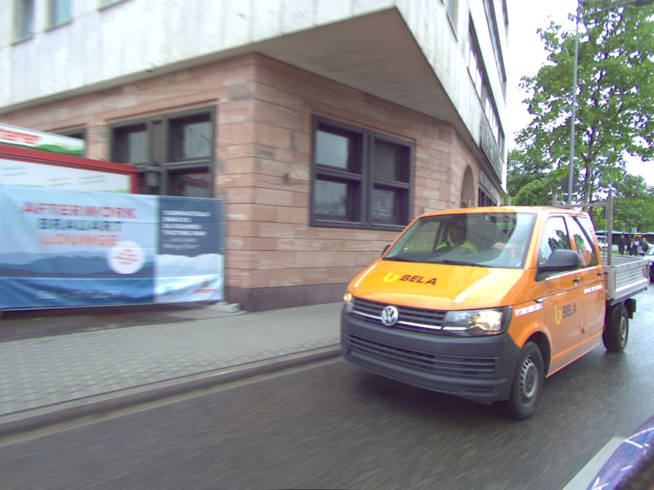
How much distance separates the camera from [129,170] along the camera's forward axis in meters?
7.98

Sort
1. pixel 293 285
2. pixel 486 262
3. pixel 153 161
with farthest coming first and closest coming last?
1. pixel 153 161
2. pixel 293 285
3. pixel 486 262

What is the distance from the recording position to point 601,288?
490 cm

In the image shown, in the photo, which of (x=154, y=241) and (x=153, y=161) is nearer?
(x=154, y=241)

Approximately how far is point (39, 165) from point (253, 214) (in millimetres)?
3515

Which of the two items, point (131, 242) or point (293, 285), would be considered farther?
point (293, 285)

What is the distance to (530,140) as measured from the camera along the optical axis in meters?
21.7

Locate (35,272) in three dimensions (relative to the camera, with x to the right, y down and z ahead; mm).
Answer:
(-4463, 416, 6062)

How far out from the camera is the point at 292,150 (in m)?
7.77

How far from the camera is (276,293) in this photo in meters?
7.61

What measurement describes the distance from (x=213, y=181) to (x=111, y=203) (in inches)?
73.2

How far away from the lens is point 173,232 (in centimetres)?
697

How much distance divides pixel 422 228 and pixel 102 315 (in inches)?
209

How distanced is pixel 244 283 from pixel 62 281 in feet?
9.38

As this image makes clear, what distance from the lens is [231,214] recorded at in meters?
7.44

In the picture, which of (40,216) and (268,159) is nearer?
(40,216)

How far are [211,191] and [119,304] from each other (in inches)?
99.5

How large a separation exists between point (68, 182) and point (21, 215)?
1144 mm

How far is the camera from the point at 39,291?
6056mm

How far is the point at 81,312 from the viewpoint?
261 inches

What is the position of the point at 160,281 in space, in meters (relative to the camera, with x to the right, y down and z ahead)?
(-2.87, 0.61, 6.87)

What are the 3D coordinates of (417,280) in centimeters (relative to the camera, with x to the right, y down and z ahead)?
(86, 33, 393)

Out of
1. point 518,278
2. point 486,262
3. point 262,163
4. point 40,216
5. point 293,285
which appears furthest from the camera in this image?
point 293,285
